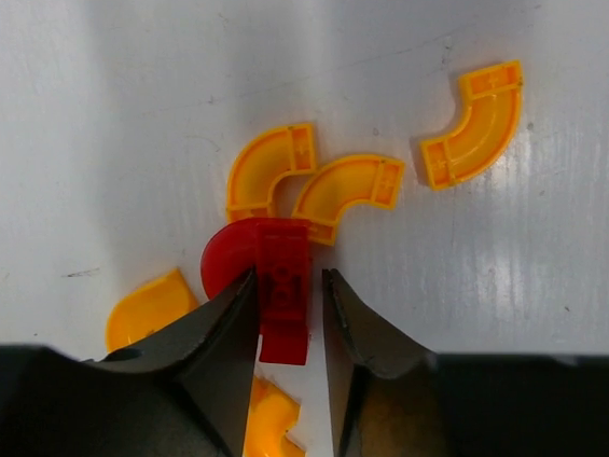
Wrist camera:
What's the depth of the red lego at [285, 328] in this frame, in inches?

6 inches

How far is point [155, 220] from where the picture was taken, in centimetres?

15 centimetres

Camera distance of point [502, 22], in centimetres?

12 centimetres

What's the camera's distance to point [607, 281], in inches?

5 inches

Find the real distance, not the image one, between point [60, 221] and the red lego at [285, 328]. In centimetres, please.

9 centimetres

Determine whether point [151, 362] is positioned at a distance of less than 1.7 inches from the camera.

nope

